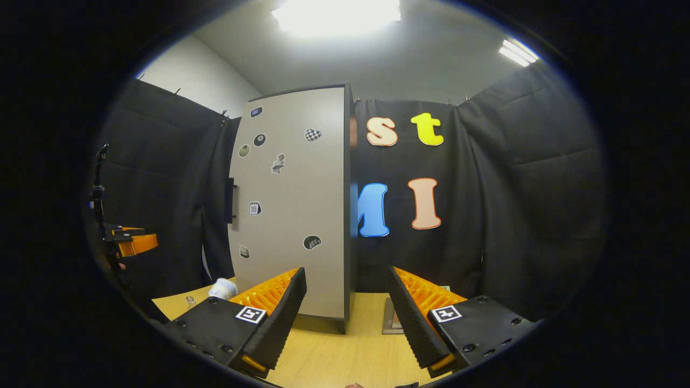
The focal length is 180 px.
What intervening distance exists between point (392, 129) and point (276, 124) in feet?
2.63

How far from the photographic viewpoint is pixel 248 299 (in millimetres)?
79

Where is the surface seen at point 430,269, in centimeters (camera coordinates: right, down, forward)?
(48.3, 45.9, 82.0)

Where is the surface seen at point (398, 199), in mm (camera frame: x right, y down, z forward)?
(286, 6, 917)

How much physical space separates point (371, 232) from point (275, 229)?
57.2cm

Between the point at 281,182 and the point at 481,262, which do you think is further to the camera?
the point at 481,262

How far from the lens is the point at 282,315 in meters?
0.07

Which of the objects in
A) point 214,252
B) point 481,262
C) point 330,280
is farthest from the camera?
point 214,252

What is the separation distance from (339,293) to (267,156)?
0.48 meters

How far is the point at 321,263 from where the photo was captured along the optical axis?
1.342 feet

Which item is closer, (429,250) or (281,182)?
(281,182)

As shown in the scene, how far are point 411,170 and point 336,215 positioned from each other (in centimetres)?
69.8

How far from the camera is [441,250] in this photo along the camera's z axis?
2.712 ft

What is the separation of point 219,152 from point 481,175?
1.71 m

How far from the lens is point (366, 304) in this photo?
1.923ft

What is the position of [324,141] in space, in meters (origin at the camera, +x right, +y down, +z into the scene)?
(-0.059, -0.174, 0.439)

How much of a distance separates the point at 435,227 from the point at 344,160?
721 millimetres

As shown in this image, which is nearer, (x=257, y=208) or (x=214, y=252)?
(x=257, y=208)

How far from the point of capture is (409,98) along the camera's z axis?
3.612 ft

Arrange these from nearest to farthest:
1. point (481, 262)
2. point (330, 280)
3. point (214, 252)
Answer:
point (330, 280) → point (481, 262) → point (214, 252)

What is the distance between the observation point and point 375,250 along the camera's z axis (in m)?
0.89

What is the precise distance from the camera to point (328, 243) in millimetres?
412

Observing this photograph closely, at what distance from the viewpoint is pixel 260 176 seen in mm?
448
